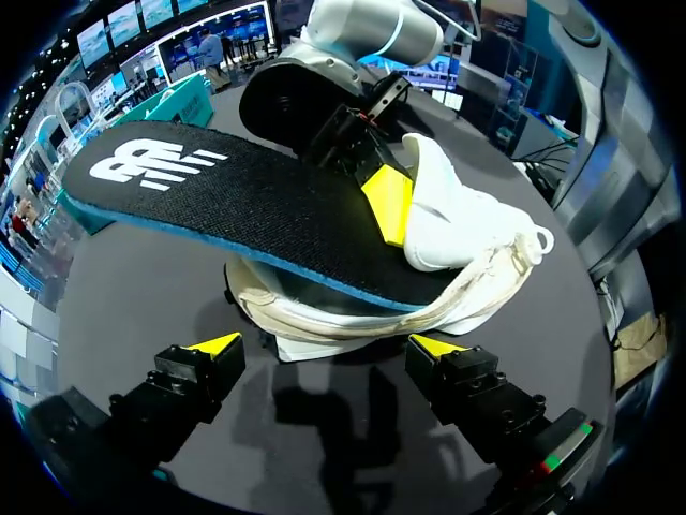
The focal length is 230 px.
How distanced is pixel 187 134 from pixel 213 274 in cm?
17.4

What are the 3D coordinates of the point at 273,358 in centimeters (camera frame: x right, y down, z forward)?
(-5.3, 8.7, 17.5)

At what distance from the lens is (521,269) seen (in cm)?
14.5

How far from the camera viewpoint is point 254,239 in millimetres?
70

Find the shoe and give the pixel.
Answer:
[461,220]

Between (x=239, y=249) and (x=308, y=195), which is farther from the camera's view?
(x=308, y=195)

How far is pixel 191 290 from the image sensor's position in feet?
0.688

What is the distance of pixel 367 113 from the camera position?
0.136 m

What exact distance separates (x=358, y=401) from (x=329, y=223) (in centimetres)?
14.5

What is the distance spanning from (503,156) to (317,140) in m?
0.392

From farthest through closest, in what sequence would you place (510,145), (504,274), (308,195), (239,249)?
(510,145) > (504,274) > (308,195) > (239,249)

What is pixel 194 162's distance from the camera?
0.231 feet

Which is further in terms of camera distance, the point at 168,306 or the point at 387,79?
the point at 168,306

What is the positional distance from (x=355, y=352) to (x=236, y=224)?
14.8 cm

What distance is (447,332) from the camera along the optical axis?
16.9 centimetres

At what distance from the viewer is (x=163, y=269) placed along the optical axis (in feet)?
0.736

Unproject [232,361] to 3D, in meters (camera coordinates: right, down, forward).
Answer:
(-0.046, 0.046, 0.084)

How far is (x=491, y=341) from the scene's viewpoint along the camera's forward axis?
0.546 feet
